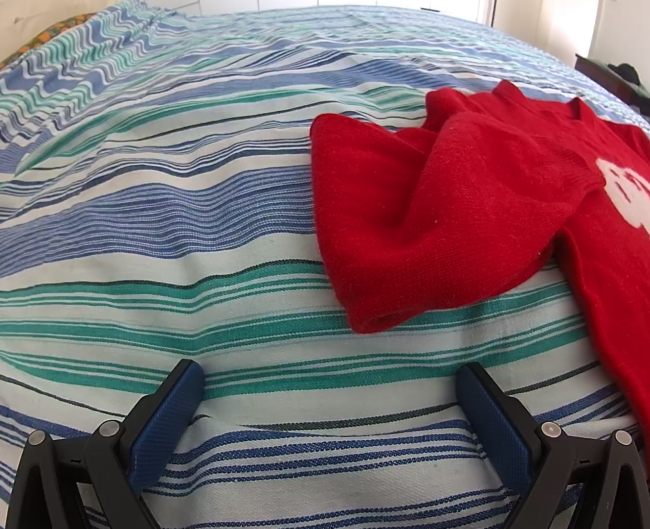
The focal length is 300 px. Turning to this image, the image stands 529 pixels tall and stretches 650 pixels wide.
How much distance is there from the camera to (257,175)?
0.150m

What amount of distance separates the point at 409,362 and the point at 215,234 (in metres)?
0.098

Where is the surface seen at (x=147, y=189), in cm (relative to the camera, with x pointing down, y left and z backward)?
(-4.3, 10.1, -14.7)

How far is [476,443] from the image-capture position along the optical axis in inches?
3.06

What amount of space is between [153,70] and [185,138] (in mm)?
320

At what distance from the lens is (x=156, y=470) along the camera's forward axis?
0.195 feet

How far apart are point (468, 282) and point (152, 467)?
10.3cm

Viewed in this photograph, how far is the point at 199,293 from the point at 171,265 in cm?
2.2

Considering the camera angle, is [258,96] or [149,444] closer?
[149,444]

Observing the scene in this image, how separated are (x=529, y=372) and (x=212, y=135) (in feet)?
0.703

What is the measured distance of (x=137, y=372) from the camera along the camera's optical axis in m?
0.089

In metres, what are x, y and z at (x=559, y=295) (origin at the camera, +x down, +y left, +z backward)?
(0.011, -0.096, -0.096)

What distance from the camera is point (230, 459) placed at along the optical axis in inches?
2.82

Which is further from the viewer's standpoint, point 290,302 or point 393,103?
point 393,103

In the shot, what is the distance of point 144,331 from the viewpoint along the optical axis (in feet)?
0.331

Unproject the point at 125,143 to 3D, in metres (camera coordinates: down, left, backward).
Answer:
(-0.094, 0.152, -0.180)

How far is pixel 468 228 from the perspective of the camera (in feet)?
0.284

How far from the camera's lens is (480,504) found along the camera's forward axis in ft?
0.187

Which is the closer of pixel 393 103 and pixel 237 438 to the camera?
pixel 237 438

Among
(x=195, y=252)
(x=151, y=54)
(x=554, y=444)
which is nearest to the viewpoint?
(x=554, y=444)

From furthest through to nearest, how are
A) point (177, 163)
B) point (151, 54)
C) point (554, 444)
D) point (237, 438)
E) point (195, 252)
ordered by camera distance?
point (151, 54), point (177, 163), point (195, 252), point (237, 438), point (554, 444)

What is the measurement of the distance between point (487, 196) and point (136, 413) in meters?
0.137

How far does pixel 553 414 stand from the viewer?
0.227ft
